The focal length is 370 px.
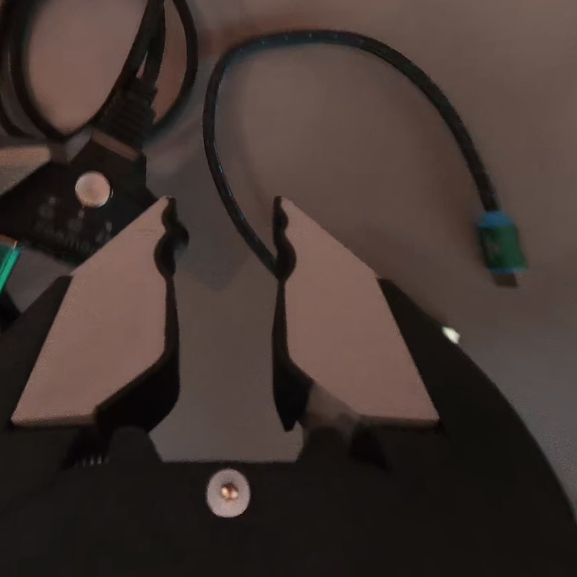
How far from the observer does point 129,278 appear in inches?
3.48

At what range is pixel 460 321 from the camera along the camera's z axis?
0.799ft

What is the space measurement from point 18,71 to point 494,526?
28.2 centimetres

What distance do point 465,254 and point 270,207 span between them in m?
0.116

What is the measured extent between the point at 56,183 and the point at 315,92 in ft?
0.500

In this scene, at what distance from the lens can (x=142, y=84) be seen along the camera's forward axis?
0.497ft

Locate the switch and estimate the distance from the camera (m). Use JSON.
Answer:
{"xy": [92, 192], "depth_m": 0.148}

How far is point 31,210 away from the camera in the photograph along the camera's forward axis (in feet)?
0.461

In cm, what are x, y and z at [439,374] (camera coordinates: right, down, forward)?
(2.7, 1.5, 7.9)

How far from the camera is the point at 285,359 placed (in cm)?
7.6

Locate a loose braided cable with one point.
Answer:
(360, 40)

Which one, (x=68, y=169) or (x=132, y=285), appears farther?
(x=68, y=169)

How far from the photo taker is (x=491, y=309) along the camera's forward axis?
0.244m

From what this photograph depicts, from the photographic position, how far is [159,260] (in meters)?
0.096

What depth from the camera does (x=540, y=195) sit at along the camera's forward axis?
234mm

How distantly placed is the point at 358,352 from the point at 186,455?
20.5 centimetres

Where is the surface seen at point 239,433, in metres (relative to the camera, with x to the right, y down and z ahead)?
(-0.033, 0.087, 0.246)
